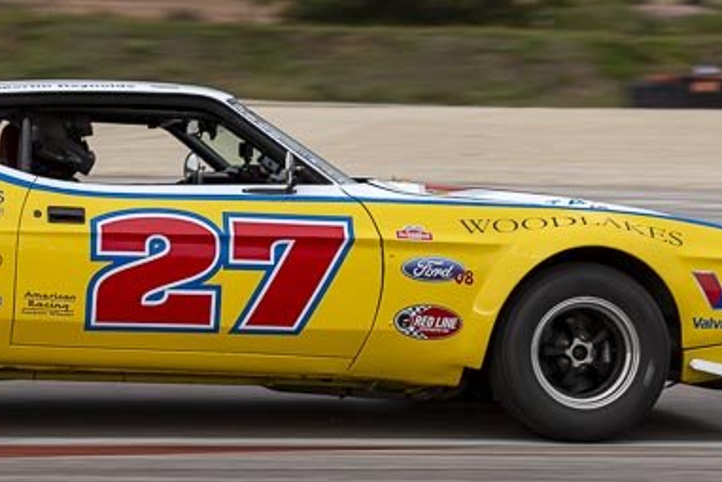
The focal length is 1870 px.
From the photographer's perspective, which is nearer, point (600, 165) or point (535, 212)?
point (535, 212)

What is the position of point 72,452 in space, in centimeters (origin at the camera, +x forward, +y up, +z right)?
(688, -78, -106)

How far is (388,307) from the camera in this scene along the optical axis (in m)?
6.98

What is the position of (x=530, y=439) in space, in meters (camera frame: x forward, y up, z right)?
(7.32, -0.77, 0.65)

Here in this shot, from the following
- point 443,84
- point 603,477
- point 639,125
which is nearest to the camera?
point 603,477

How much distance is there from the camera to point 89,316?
269 inches

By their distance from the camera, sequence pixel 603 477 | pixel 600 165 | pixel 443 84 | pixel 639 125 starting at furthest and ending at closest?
pixel 443 84
pixel 639 125
pixel 600 165
pixel 603 477

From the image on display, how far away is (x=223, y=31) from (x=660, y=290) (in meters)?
29.7

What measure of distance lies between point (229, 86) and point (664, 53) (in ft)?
28.3

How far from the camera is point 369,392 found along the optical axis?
7.22m

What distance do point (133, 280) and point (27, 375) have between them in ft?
1.87

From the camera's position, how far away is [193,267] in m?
6.83

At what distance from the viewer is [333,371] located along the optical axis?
7.03 metres

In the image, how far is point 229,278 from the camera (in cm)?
685

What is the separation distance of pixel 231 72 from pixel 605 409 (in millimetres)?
27851

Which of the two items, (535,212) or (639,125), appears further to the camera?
(639,125)

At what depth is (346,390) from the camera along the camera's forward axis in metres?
7.20

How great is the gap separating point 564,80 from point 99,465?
2779cm

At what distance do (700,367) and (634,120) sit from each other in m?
18.9

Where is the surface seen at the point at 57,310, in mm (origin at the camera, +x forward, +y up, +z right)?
(6803, -256, -1106)

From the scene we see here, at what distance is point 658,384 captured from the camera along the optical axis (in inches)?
285

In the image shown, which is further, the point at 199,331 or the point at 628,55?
the point at 628,55

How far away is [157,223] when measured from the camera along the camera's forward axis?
22.4 feet
